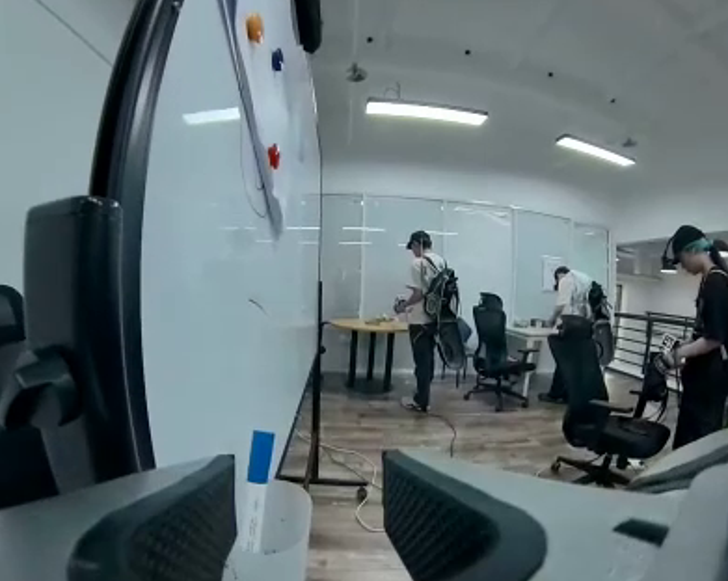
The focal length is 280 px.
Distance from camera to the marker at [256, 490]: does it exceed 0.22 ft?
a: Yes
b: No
a
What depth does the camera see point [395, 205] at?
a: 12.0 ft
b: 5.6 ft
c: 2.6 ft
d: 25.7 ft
a
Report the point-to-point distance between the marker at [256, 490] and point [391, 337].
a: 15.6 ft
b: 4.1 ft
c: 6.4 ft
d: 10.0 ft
d
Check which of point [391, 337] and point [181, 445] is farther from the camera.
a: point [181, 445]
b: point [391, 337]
b
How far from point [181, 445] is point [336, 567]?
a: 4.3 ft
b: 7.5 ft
a
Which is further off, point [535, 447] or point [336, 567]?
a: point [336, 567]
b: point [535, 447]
b
